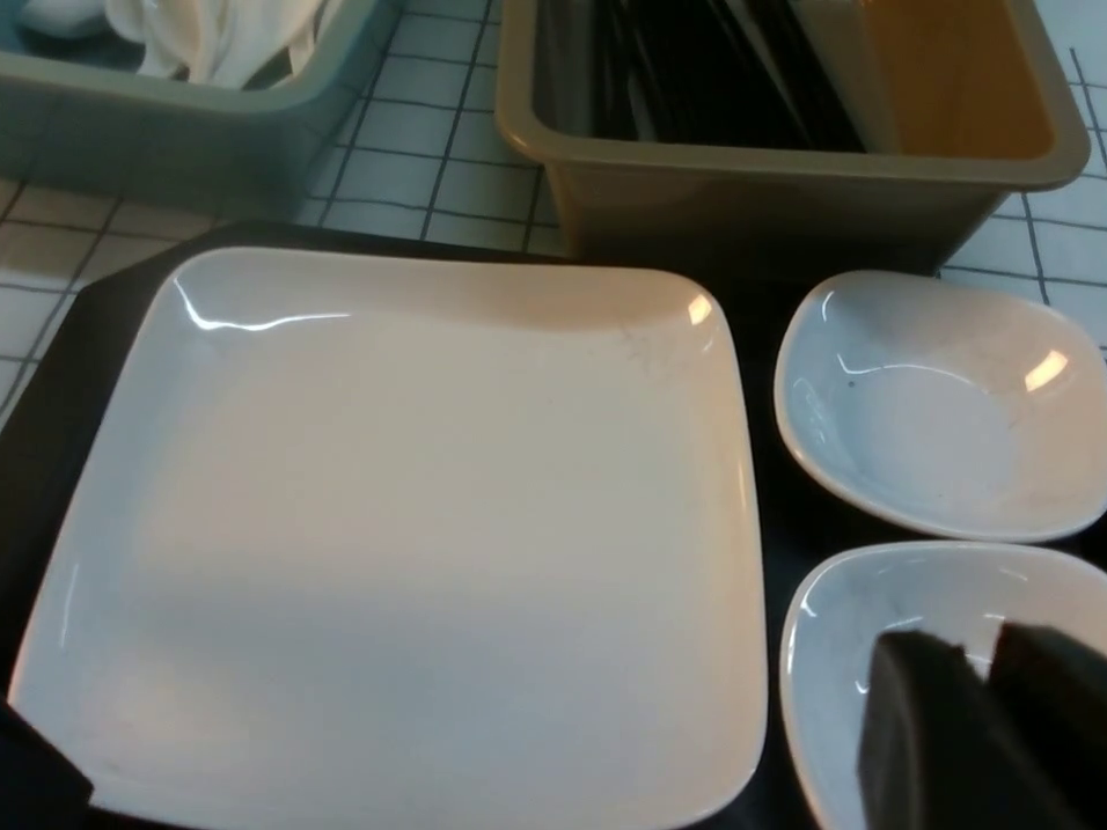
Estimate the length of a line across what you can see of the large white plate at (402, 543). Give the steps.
Real size ≈ 24.0 cm
Opposite edges: (57, 540), (757, 540)
Size in the image = 757 − 57 = 700 px
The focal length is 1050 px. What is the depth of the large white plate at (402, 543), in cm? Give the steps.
Depth = focal length × real size ÷ size in the image = 1050 × 24.0 ÷ 700 = 36.0 cm
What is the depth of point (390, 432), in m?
0.412
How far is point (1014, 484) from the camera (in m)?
0.407
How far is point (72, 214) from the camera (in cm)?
48.7
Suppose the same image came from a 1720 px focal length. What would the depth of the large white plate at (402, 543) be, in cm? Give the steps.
Depth = focal length × real size ÷ size in the image = 1720 × 24.0 ÷ 700 = 59.0 cm
